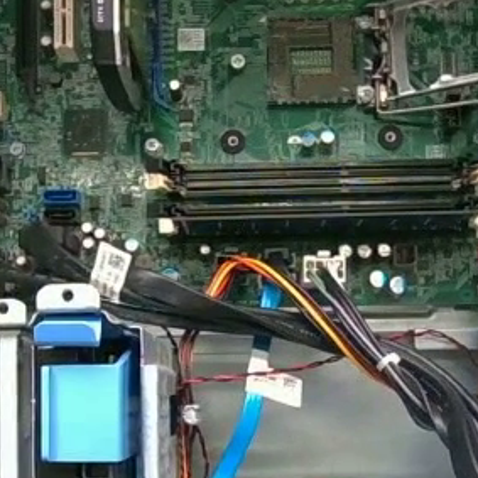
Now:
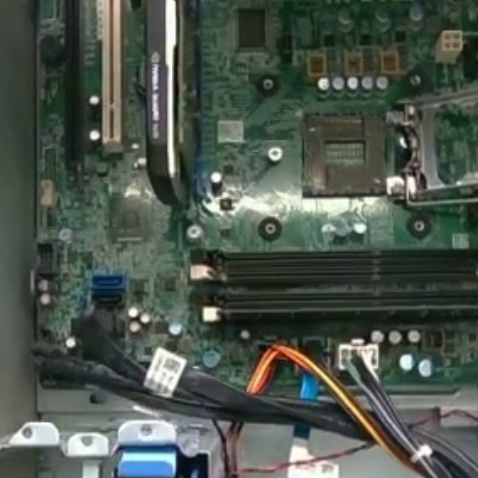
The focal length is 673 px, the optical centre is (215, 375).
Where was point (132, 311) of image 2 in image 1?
[86, 226]
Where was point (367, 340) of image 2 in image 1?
[334, 252]
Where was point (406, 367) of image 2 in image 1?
[377, 284]
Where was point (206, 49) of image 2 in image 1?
out of view
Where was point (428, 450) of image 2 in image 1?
[395, 357]
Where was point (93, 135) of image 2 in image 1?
[44, 41]
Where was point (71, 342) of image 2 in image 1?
[22, 259]
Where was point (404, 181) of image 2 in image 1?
[374, 89]
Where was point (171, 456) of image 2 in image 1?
[95, 324]
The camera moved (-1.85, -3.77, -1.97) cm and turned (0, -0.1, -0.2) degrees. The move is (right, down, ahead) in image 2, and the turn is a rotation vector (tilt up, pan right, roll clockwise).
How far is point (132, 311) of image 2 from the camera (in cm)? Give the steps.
In image 1: (86, 226)
Lens distortion: small
With the camera's turn undone = (86, 226) rotated by (0, 0.1, 0.2) degrees = (88, 226)
Shift in y = 226 - 311 = -85 px
Pixels from centre = 226 - 375 = -149 px
Depth = (focal length · move down - pixels from centre · move ahead) / shift = (673 · (-3.77) - (-149) · (-1.97)) / (-85) = (-2537.21 - 293.53) / (-85) = -2830.74 / (-85) = 33.3 cm
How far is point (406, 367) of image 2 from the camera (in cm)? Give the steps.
In image 1: (377, 284)
Lens distortion: small
With the camera's turn undone = (377, 284) rotated by (0, 0.1, 0.2) degrees = (379, 285)
Shift in y = 285 - 367 = -82 px
Pixels from centre = 285 - 375 = -90 px
Depth = (focal length · move down - pixels from centre · move ahead) / shift = (673 · (-3.77) - (-90) · (-1.97)) / (-82) = (-2537.21 - 177.3) / (-82) = -2714.51 / (-82) = 33.1 cm
